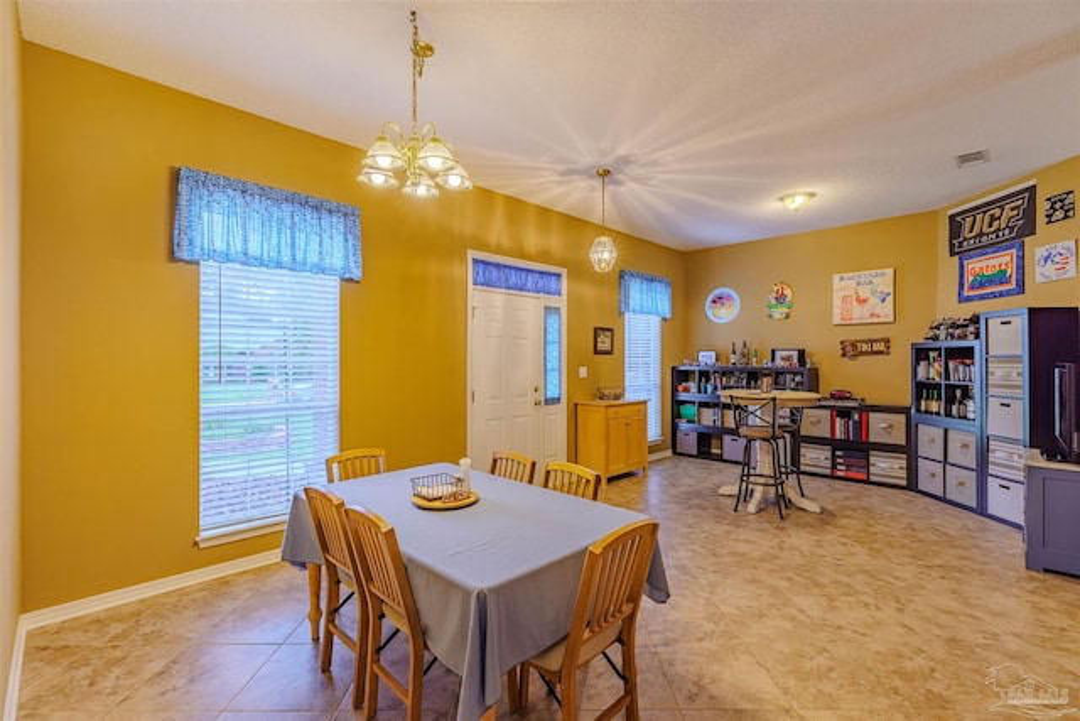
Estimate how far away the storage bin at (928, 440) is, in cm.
473.4
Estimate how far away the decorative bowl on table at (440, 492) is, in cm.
216.8
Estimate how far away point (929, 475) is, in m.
4.734
